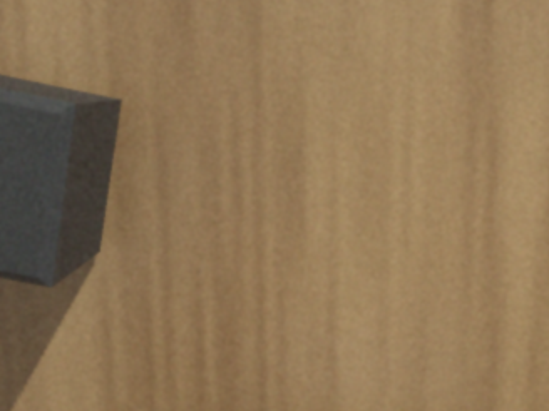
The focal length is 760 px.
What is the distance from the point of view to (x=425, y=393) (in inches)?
3.75

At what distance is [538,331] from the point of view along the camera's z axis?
0.09 metres

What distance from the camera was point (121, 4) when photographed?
9.0 cm

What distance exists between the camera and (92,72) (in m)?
0.09

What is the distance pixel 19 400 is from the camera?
9.9cm

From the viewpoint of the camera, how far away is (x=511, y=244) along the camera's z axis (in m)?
0.09

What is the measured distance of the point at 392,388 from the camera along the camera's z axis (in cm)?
9.5

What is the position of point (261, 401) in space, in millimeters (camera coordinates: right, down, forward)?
(-2, 25, 97)

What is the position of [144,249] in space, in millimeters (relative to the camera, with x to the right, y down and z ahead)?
(-16, 6, 95)

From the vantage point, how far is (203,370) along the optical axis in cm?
9.7

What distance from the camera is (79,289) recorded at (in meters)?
0.10
